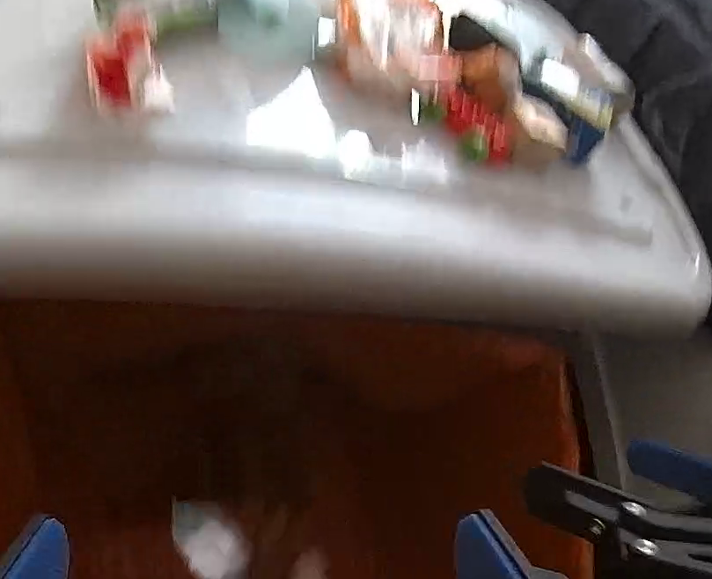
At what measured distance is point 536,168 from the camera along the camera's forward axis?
13.81 inches

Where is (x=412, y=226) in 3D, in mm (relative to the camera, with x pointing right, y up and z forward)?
(29, 33, 279)

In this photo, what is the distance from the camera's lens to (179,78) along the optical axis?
277 millimetres

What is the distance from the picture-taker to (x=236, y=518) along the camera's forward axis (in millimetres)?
458

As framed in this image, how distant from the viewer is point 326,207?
26.3 centimetres

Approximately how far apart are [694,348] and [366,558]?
40.2 cm

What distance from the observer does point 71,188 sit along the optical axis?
21.4 cm

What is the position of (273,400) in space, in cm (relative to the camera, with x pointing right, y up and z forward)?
(-6.4, -8.6, 41.1)

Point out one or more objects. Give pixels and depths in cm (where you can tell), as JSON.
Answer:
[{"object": "clear bottle", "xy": [414, 12]}, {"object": "white table", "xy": [226, 245], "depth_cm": 22.2}]

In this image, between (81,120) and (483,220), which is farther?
(483,220)

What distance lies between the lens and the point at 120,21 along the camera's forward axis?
0.267 m

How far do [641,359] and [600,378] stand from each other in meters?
0.059

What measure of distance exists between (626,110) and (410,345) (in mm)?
346

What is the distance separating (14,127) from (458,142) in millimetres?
257

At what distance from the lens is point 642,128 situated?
1.674 feet

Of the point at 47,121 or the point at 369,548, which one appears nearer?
the point at 47,121

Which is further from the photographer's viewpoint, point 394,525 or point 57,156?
point 394,525

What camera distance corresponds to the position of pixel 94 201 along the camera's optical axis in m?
0.214
